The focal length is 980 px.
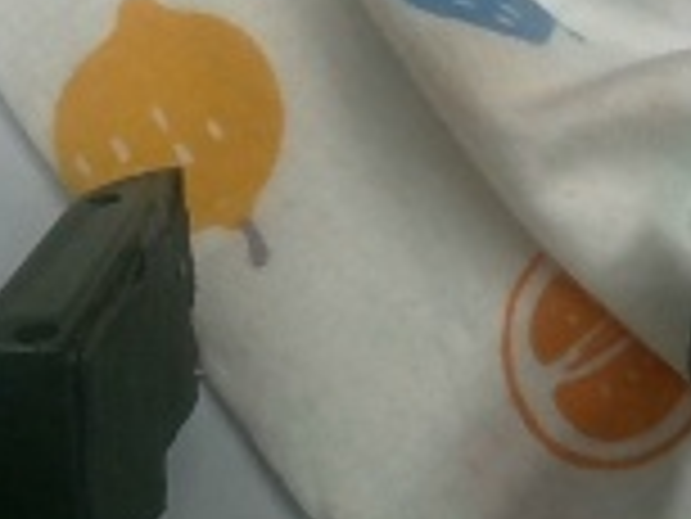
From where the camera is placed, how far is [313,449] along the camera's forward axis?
10.9cm

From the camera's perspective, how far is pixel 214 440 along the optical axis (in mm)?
109

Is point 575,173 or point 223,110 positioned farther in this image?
point 223,110

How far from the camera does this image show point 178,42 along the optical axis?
4.99 inches

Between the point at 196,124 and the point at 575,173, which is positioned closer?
the point at 575,173

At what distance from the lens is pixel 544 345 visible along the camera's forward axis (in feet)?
0.378

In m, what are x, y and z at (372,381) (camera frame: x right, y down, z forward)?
(0.003, 0.014, 0.113)

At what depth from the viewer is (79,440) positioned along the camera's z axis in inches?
2.63

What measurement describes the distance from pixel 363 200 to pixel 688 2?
5.0 centimetres

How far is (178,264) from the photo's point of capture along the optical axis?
92 millimetres

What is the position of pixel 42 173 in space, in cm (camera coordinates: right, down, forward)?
(-3.7, -1.0, 11.9)

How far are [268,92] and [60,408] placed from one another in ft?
0.223

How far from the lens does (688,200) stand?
0.326ft

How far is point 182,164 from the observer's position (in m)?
0.120

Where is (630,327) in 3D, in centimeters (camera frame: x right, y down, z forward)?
(3.2, 0.8, 11.2)

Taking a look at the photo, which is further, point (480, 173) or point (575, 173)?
point (480, 173)

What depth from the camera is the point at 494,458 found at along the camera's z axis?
0.363 feet

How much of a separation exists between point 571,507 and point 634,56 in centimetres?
5.3

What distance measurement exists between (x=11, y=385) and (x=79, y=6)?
0.075 meters

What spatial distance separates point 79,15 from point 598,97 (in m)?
0.067

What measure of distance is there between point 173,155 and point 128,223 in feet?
0.119
